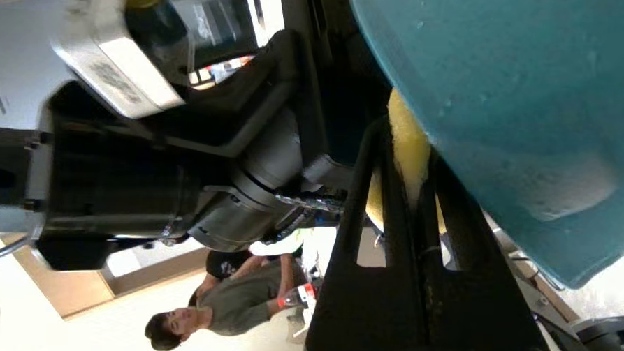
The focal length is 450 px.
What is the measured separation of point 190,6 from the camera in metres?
1.232

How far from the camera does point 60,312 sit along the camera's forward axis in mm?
3792

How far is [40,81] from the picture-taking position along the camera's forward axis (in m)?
1.591

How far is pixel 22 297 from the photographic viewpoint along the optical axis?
349.4 centimetres

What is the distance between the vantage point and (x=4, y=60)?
5.064 feet

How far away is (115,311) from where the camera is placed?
12.941 ft

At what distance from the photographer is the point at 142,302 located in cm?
398.8
